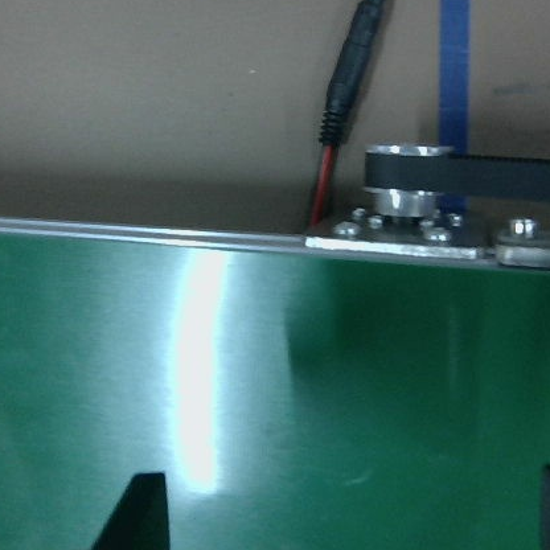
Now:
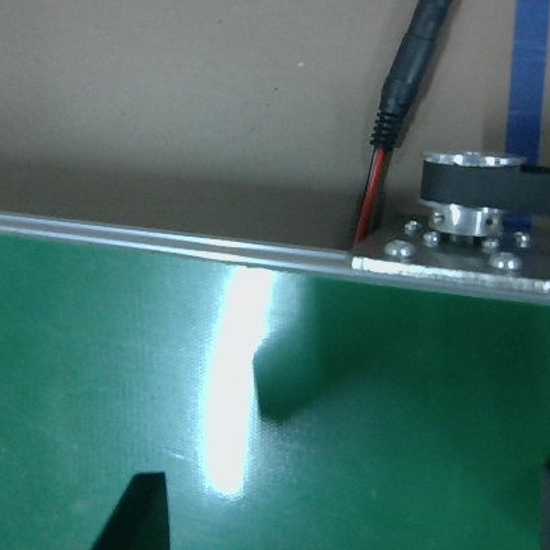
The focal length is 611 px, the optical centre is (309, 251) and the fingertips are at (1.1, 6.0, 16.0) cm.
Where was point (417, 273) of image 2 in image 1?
[362, 247]
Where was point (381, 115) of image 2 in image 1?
[327, 115]
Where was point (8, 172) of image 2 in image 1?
out of view
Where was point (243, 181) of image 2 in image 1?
[206, 179]
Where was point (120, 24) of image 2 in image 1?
[80, 39]
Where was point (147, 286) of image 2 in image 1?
[127, 275]
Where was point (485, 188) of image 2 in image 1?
[421, 174]
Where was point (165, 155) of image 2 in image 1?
[131, 158]
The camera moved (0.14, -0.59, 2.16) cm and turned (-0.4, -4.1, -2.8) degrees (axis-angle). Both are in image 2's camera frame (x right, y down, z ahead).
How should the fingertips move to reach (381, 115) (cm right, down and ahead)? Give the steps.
In image 1: (327, 115)
Lens distortion: small
With the camera's turn undone = (327, 115) rotated by (0.4, 4.1, 2.8) degrees = (378, 112)
Parallax in x = 378 - 381 = -3 px, too small to triangulate
Estimated depth ≈ 19.6 cm
Right of the camera = (x - centre x) · depth / focal length = (381 - 309) · 19.6 / 611 = 2.3 cm
Down from the camera = (y - centre y) · depth / focal length = (115 - 251) · 19.6 / 611 = -4.4 cm
From the fingertips = (right, down, depth) - fingertips = (2.3, -4.4, 19.6) - (1.1, 6.0, 16.0) = (1.2, -10.4, 3.6) cm
Is that point where the fingertips would close? no
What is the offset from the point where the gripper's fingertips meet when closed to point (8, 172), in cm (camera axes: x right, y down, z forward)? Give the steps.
In image 1: out of view, so can't triangulate
Estimated depth ≈ 25.6 cm
Right of the camera = (x - centre x) · depth / focal length = (8 - 309) · 25.6 / 611 = -12.6 cm
Down from the camera = (y - centre y) · depth / focal length = (172 - 251) · 25.6 / 611 = -3.3 cm
From the fingertips = (right, down, depth) - fingertips = (-12.6, -3.3, 25.6) - (1.1, 6.0, 16.0) = (-13.7, -9.3, 9.6) cm
Is that point where the fingertips would close? no
